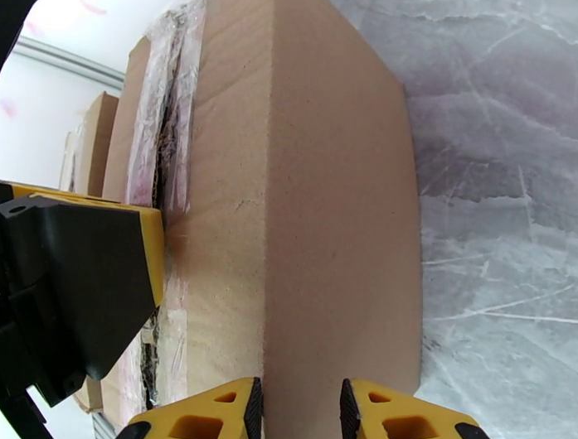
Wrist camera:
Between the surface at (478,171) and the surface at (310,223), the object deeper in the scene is the surface at (478,171).
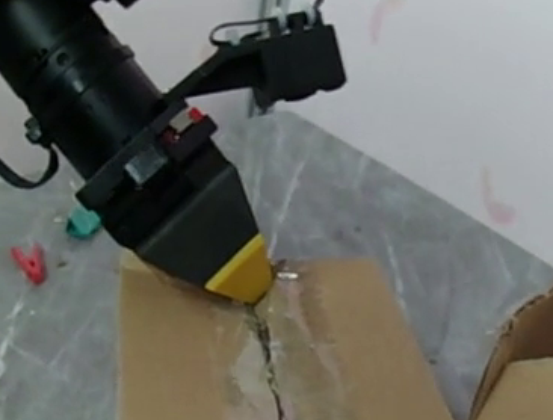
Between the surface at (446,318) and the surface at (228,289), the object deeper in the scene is the surface at (446,318).
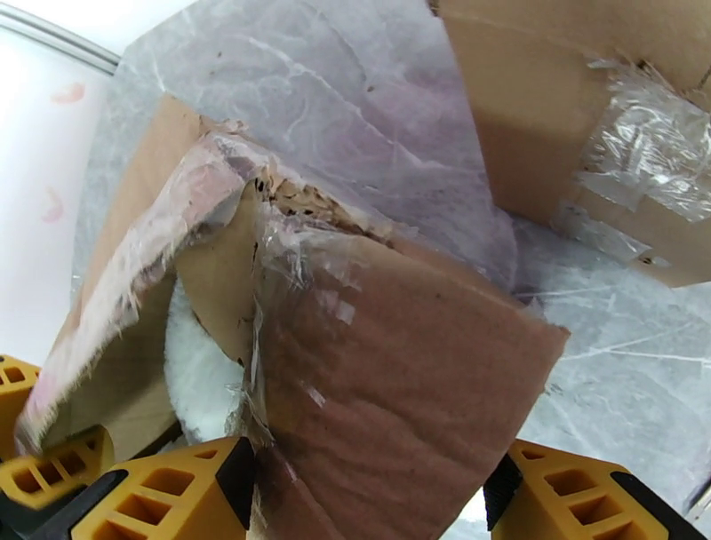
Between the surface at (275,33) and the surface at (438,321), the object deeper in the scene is the surface at (275,33).
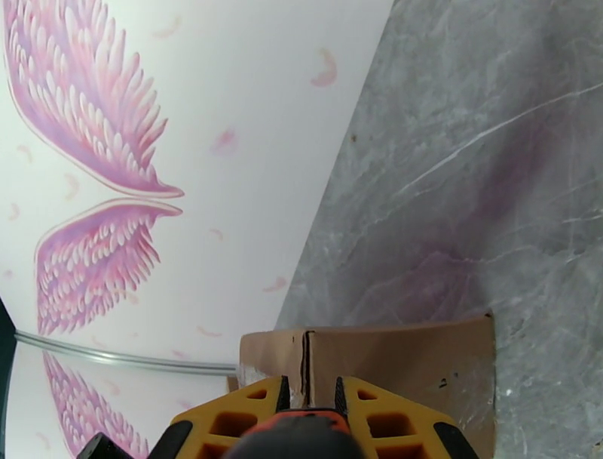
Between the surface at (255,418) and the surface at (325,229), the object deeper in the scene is the surface at (325,229).
